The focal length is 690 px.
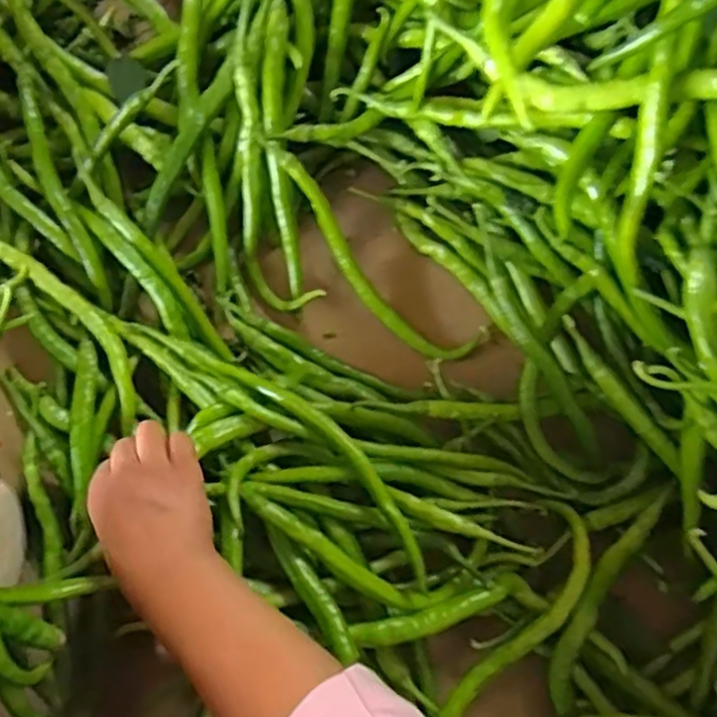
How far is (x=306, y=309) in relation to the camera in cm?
60.9

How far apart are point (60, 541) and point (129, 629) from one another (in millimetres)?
91

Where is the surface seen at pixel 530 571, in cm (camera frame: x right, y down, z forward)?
(13.7, 17.0, 55.4)

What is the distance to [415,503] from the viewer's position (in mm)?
510

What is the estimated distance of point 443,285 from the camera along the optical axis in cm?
62.5

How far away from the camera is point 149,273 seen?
0.55 meters

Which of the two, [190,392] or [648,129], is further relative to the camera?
[190,392]

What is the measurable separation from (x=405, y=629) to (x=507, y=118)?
0.38 meters

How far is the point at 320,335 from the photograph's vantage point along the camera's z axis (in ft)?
1.98

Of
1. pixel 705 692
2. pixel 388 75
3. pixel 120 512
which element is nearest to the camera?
pixel 120 512

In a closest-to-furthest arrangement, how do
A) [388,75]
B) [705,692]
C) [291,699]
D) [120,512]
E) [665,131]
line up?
[291,699] < [120,512] < [665,131] < [705,692] < [388,75]

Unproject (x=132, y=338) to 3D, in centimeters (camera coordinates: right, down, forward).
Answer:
(-18.2, -1.7, 55.1)

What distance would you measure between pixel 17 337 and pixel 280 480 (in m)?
0.26

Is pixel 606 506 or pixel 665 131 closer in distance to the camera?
pixel 665 131

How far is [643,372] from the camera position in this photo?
405 mm

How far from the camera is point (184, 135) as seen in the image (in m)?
0.55

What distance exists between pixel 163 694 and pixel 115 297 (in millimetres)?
323

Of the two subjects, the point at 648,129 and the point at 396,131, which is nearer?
the point at 648,129

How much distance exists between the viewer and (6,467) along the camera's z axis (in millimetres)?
556

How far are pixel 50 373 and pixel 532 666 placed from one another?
1.530 ft

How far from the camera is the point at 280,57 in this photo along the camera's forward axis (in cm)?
54.9

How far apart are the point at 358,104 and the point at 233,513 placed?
341 millimetres

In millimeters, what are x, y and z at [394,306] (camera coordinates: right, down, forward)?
(33, -48, 634)
